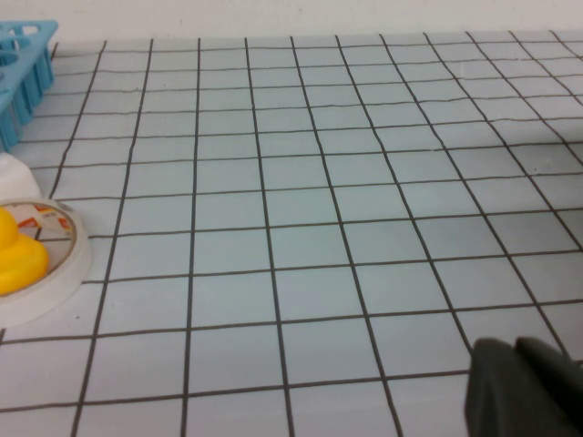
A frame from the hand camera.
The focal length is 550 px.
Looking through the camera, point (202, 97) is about 19.2 inches away.
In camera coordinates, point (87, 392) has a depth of 10.4 inches.
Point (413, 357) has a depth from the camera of 11.3 inches.
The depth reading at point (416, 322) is 12.0 inches.
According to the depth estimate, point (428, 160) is 16.8 inches from the camera.
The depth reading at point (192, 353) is 11.2 inches.
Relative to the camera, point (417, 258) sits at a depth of 13.5 inches.
